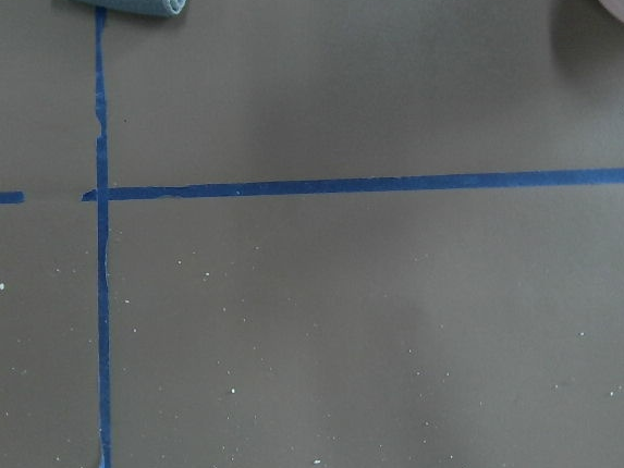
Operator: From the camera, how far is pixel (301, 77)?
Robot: Its depth is about 367 mm.
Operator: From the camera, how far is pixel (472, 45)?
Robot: Its depth is about 343 mm.
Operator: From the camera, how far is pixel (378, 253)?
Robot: Its depth is about 357 mm.
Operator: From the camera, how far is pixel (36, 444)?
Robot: Its depth is about 414 mm.
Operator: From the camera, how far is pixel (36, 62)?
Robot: Its depth is about 411 mm.
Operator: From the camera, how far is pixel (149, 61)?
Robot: Its depth is about 391 mm.
